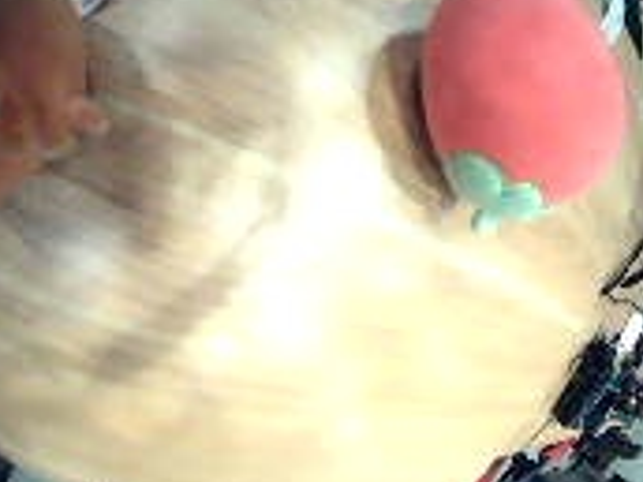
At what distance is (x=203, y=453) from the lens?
16.8cm

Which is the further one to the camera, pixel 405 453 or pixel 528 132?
pixel 405 453

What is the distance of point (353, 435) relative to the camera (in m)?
0.198

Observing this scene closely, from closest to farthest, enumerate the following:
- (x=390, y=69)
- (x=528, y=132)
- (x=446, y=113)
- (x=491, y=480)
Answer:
(x=528, y=132)
(x=446, y=113)
(x=390, y=69)
(x=491, y=480)

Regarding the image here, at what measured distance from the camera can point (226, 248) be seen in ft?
0.470

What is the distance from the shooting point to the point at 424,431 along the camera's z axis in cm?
22.2

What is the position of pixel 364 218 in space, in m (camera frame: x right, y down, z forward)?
(0.024, -0.013, 0.158)

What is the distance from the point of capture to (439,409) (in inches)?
8.58

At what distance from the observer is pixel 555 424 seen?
43.6cm

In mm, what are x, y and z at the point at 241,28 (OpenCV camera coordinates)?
(-42, -106, 119)

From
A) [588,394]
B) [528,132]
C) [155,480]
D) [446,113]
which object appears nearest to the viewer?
[528,132]

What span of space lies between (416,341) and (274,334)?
10.3cm

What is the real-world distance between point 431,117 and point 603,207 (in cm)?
28.2

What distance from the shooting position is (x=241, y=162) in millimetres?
136

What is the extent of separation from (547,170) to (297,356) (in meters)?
0.168

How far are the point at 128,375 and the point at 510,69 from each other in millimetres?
247

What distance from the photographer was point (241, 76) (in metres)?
0.126

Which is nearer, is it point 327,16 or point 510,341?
point 327,16

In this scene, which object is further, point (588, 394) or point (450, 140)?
point (588, 394)

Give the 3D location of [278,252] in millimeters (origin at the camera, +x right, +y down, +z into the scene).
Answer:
(-23, 6, 150)

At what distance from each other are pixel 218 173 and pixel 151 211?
39 millimetres

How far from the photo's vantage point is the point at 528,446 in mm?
425

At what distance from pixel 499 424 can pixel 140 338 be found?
1.255ft
